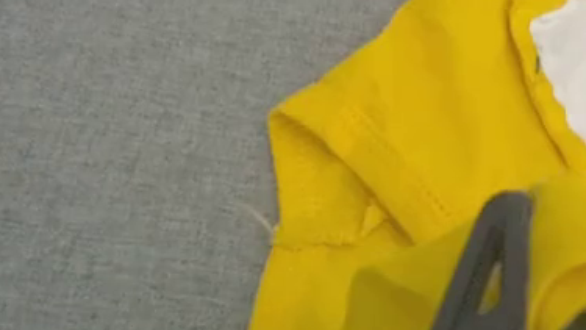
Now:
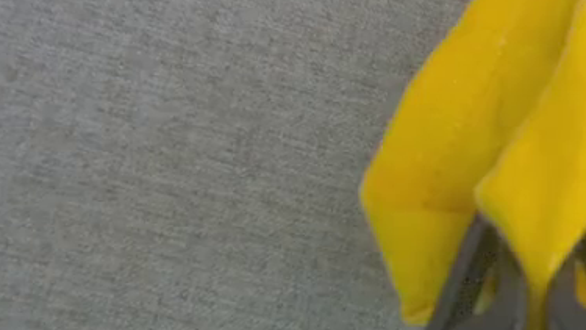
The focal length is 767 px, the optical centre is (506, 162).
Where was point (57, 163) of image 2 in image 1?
out of view
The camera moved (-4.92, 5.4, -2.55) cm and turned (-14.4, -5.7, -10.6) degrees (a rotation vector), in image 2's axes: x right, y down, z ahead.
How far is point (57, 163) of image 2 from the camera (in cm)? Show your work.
Same point in image 1: out of view, so can't triangulate
Depth by eye ≈ 15.7 cm
